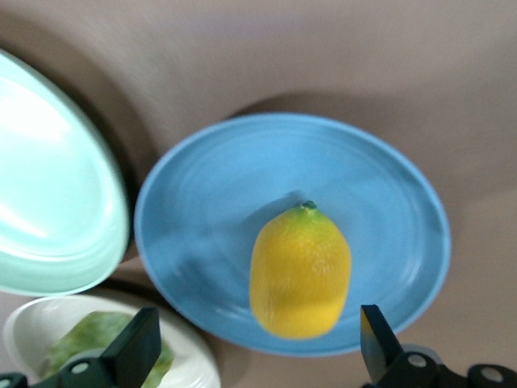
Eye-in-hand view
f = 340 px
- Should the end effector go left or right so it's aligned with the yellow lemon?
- right
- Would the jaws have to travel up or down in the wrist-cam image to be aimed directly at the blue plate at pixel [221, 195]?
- up
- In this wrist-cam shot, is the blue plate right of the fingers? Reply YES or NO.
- NO
